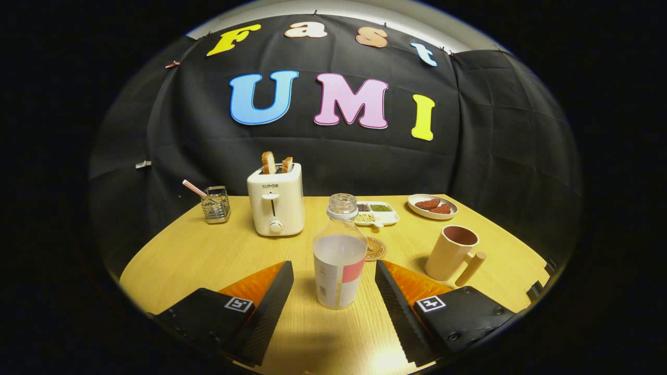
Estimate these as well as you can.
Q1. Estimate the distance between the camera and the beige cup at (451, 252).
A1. 212 millimeters

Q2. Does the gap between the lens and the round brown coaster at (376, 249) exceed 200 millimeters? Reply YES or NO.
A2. YES

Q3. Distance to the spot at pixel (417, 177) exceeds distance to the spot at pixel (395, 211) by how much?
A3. 295 millimeters

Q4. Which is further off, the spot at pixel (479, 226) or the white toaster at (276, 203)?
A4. The spot at pixel (479, 226)

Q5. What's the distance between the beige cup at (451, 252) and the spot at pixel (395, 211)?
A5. 357 millimeters

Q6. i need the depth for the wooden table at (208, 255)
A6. 269 millimeters

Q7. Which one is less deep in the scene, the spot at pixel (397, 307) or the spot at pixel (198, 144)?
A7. The spot at pixel (397, 307)

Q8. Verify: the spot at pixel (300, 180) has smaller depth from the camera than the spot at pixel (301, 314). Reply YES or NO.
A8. NO

